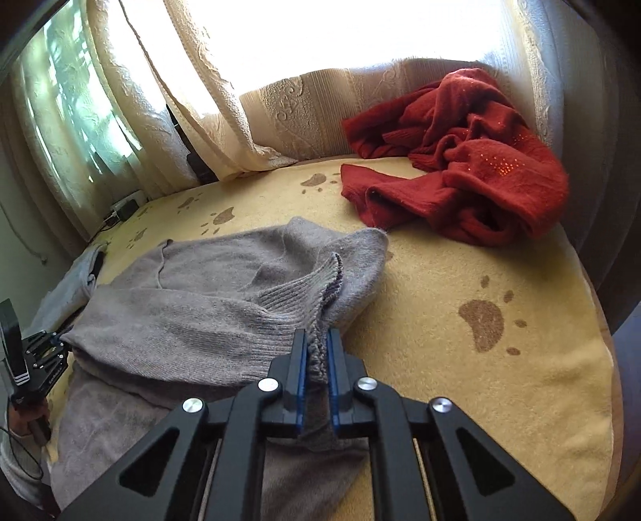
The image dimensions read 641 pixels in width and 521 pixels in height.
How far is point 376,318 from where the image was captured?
17.5cm

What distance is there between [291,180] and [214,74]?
0.219 m

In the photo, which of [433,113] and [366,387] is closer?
[366,387]

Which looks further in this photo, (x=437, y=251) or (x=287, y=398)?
(x=437, y=251)

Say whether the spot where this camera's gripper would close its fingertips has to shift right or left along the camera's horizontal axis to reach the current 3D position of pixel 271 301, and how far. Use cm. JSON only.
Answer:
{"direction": "left", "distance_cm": 3.2}

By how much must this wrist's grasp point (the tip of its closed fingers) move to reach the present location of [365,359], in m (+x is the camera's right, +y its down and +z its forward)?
(0.033, 0.021, 0.026)

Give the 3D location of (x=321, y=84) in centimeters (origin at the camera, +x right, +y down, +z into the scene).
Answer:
(1.1, -32.0, 32.9)

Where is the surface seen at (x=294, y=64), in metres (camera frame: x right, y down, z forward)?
(-0.036, -0.355, 0.305)

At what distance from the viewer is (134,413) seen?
0.145m

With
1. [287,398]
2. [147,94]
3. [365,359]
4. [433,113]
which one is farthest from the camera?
[147,94]

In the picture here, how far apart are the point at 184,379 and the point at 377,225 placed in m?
0.212

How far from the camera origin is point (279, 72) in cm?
32.0

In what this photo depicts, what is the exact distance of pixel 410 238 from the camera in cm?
22.0

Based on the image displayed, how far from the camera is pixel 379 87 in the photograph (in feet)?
0.994

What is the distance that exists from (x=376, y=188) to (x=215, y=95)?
0.281m

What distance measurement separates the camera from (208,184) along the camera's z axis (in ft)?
1.651

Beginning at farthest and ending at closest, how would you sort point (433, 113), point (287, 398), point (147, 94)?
point (147, 94)
point (433, 113)
point (287, 398)

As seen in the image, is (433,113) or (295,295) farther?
(433,113)

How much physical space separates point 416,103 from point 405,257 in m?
0.251

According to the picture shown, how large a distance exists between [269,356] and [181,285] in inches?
6.71

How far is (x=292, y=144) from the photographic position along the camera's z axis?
43.5cm

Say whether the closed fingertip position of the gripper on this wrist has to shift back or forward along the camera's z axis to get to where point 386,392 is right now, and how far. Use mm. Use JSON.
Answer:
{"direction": "back", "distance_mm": 57}

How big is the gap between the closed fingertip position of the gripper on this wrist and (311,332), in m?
0.006

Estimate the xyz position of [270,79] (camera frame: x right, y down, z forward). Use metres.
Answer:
(-0.079, -0.344, 0.332)

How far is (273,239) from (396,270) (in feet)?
0.426

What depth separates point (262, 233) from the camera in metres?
0.268

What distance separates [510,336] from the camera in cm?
12.9
